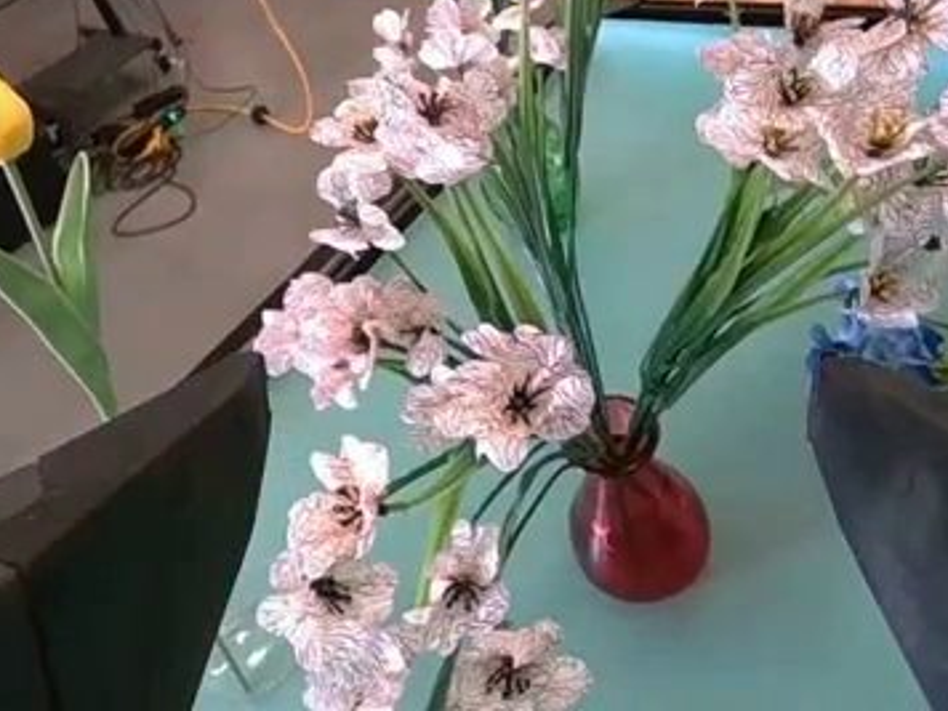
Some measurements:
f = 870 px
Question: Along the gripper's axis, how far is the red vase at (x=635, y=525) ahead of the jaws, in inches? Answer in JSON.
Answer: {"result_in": 9.2}

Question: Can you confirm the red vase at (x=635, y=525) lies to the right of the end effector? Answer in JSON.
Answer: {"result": true}

